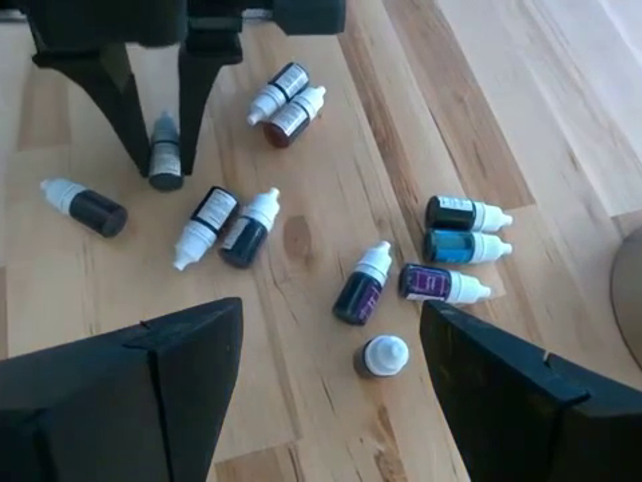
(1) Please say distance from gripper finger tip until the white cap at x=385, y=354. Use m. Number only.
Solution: 0.095
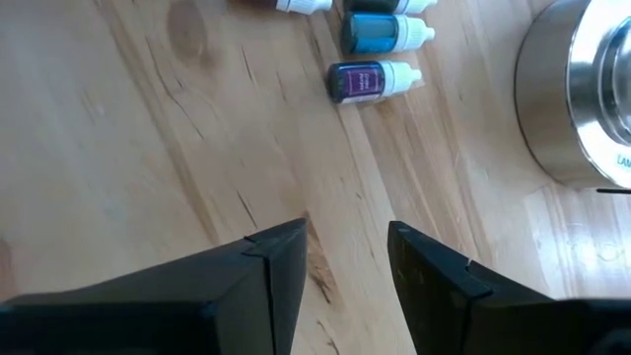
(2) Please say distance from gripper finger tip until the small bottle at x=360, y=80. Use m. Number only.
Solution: 0.077
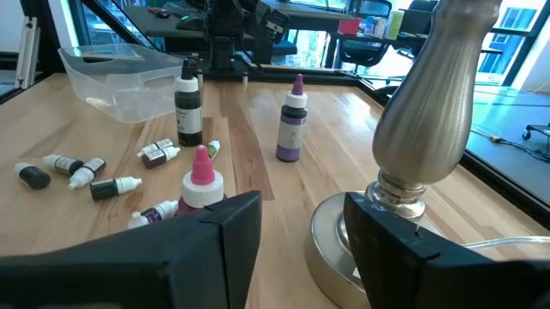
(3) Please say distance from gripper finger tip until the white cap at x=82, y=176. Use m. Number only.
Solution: 0.297
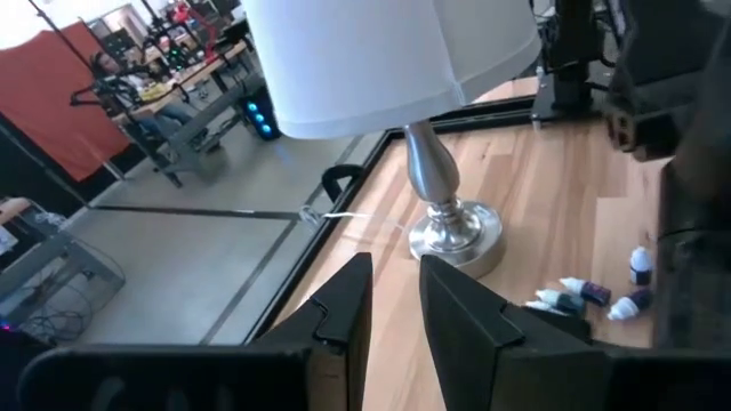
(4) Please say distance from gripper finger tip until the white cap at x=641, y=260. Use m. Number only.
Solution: 0.369
